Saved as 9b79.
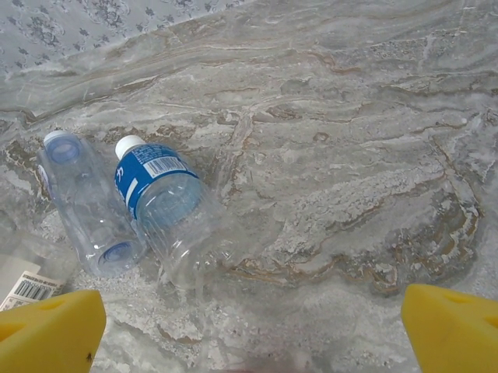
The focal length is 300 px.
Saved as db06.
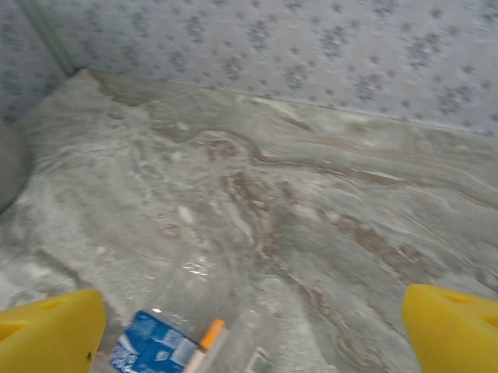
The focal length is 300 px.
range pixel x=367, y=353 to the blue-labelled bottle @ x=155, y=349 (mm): 188
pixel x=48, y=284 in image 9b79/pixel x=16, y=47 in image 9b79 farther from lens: pixel x=16, y=47 in image 9b79
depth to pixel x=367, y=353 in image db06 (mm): 278
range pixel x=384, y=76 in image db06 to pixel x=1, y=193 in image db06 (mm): 577
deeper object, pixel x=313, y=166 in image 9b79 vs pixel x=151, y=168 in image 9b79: pixel x=313, y=166 in image 9b79
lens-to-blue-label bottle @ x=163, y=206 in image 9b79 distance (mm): 251
